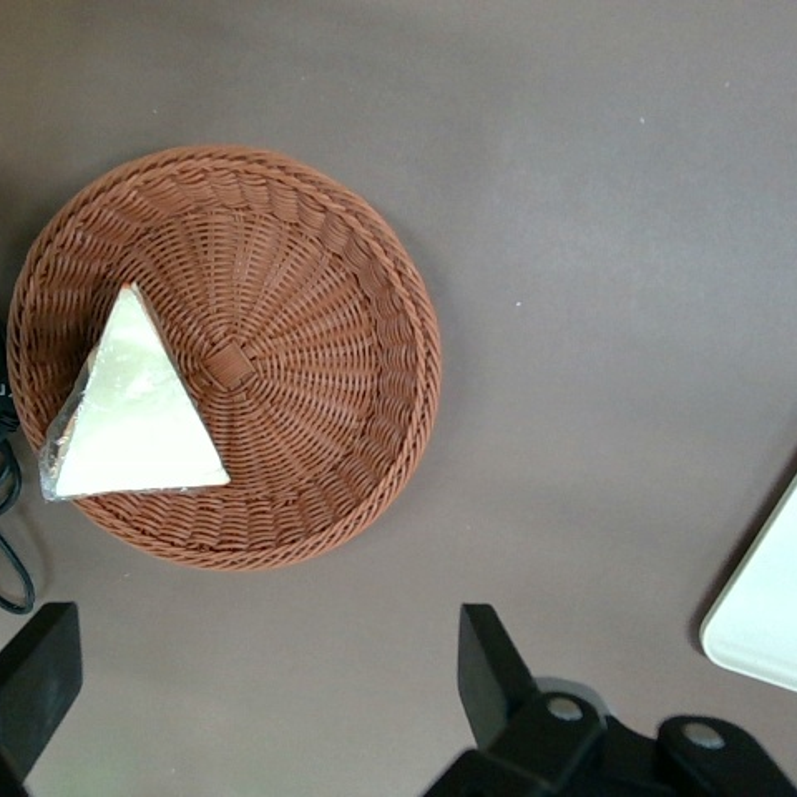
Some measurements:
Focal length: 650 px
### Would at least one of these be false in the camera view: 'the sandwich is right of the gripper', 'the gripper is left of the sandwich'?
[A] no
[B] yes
B

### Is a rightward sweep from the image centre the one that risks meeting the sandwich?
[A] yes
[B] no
B

